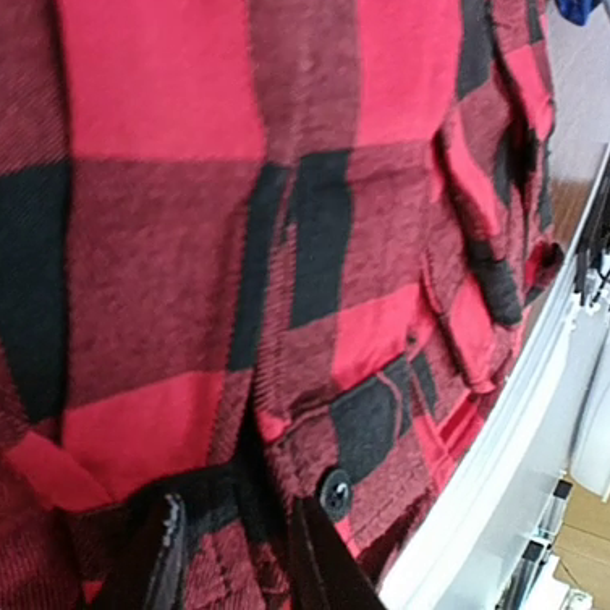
<question>In a y-up frame laid over the photo, is the y component of the offset vector from the flannel at x=154, y=156 toward the black button at x=335, y=494 negative or positive?</question>
<answer>negative</answer>
<question>Suppose someone pokes the flannel at x=154, y=156 so it slides left in the picture; does it go toward the centre or away from the centre of the frame?</question>
<answer>away from the centre</answer>
<question>Suppose the black button at x=335, y=494 and the flannel at x=154, y=156 were shifted, keeping their distances from the camera, so it looked straight through both. Which would be at the back, the black button at x=335, y=494 or the flannel at x=154, y=156?</question>
<answer>the black button</answer>
<question>To stop the flannel at x=154, y=156 from being pushed sideways into the black button at x=335, y=494, which side of the flannel at x=154, y=156 should a stopper go on, left or right, as the camera sees it?</question>
<answer>right</answer>
<question>If the flannel at x=154, y=156 and the black button at x=335, y=494 swapped places, would the flannel at x=154, y=156 end up closer to the camera than it is now?</question>
<answer>no</answer>
